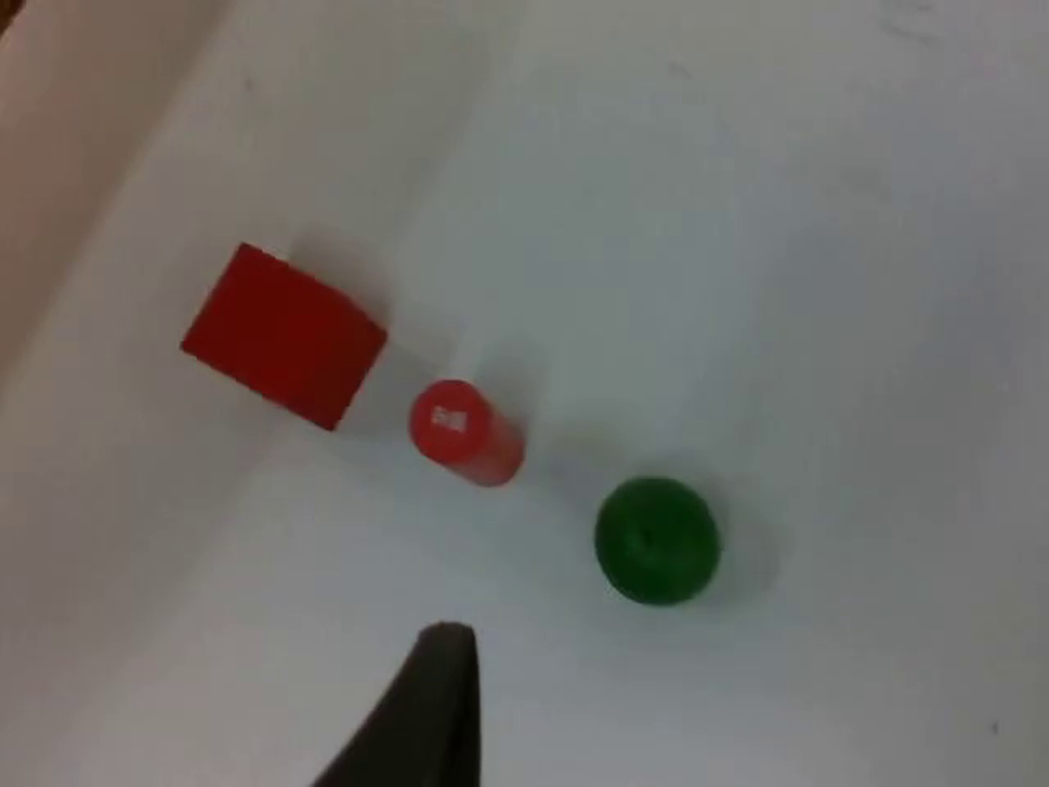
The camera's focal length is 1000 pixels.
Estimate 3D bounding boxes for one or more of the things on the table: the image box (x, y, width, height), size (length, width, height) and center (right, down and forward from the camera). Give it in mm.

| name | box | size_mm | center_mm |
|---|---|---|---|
| red cylinder | [410, 380, 114, 107] | [29, 27, 62] | [-18, 18, 359] |
| red cube | [182, 244, 205, 187] | [50, 46, 50] | [-89, -19, 390] |

